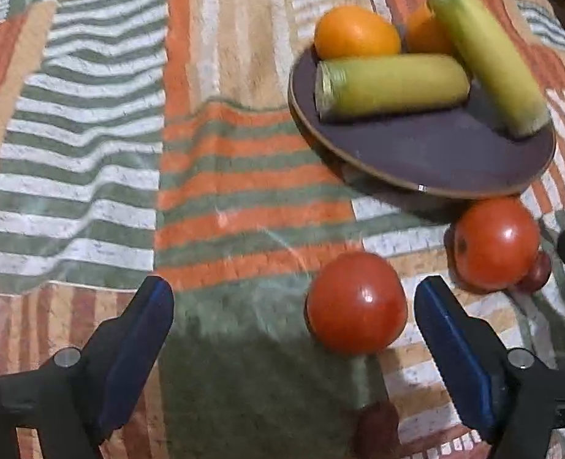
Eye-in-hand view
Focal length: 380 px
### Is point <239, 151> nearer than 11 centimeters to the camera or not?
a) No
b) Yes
a

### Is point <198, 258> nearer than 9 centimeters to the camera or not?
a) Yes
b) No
b

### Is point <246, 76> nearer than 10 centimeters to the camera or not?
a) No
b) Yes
a

